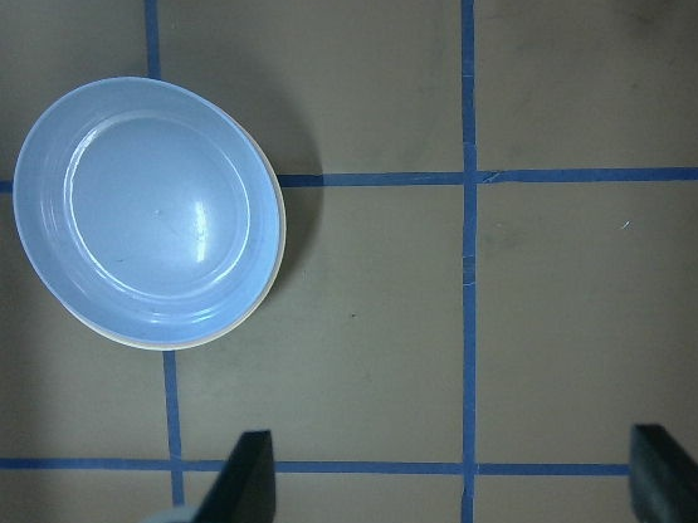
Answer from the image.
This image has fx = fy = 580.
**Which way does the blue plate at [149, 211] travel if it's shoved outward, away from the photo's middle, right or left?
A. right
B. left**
B. left

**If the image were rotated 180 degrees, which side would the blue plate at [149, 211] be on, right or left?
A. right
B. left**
A. right

